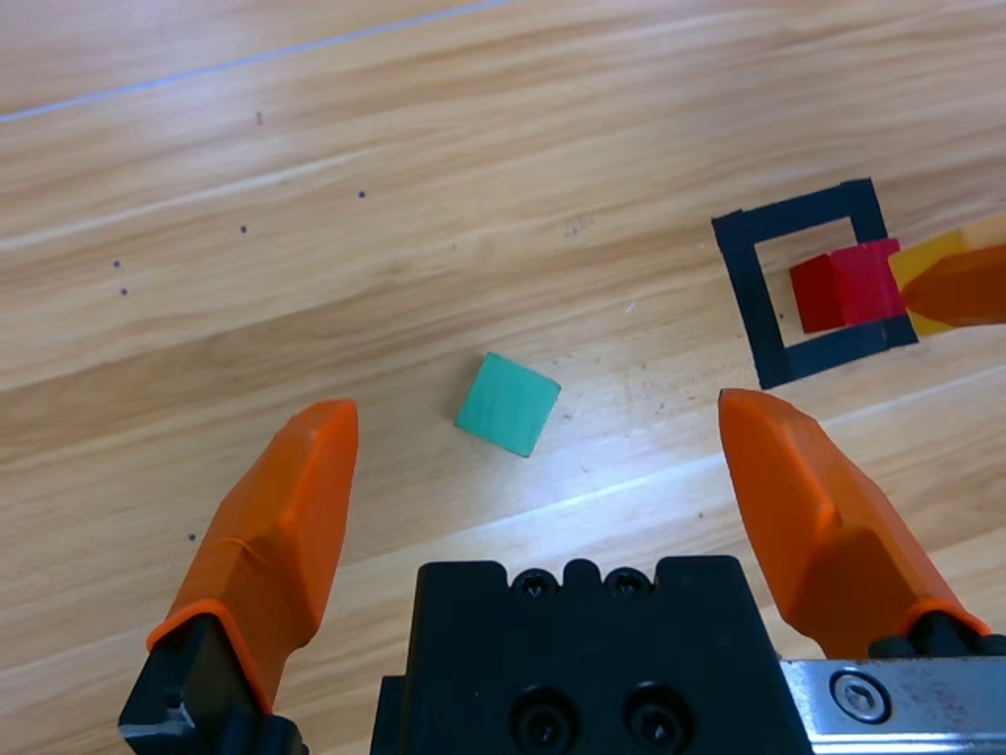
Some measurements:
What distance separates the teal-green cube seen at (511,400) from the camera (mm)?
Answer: Roughly 303mm.
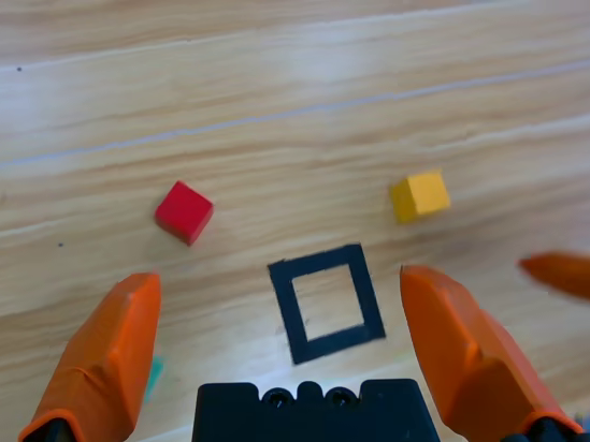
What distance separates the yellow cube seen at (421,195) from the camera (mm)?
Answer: Roughly 420mm.
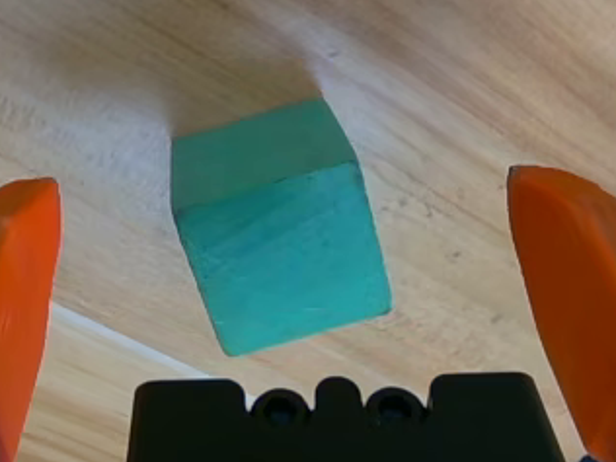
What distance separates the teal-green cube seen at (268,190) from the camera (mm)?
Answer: Roughly 160mm.
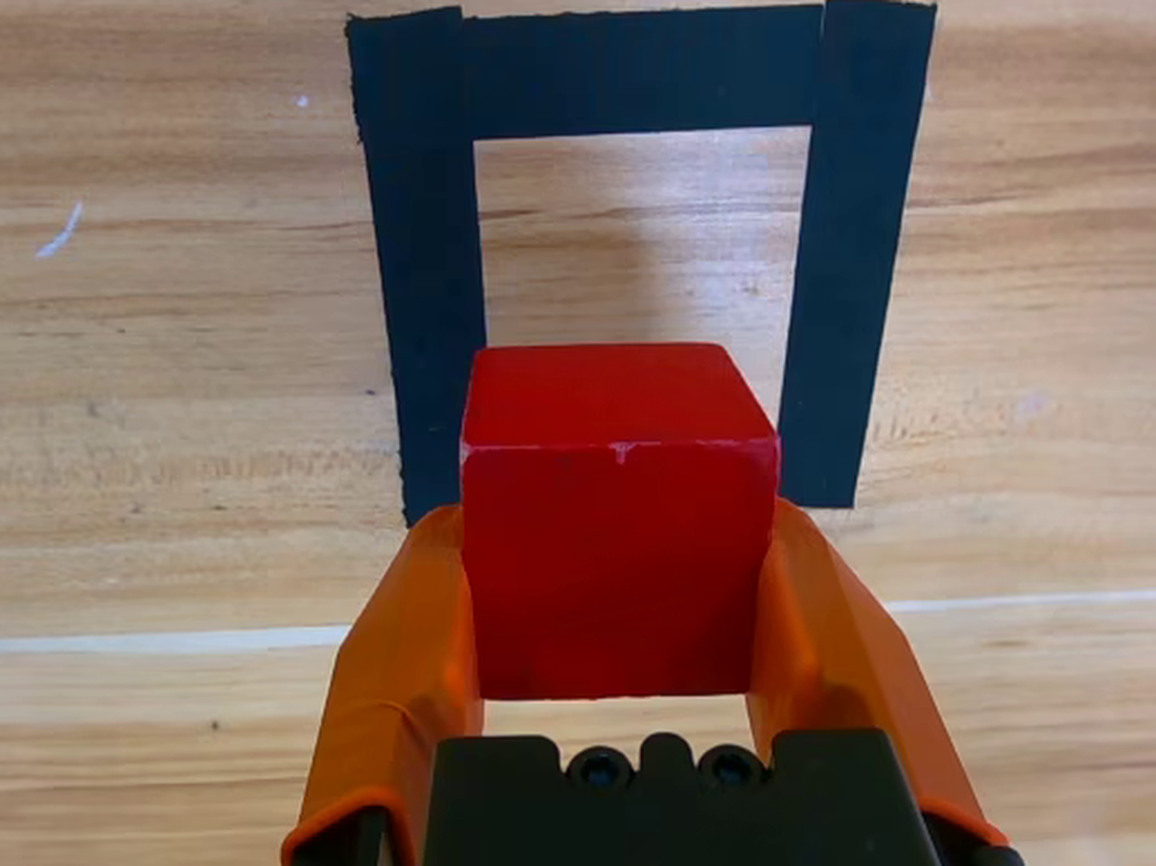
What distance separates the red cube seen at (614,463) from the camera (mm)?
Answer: Roughly 106mm.
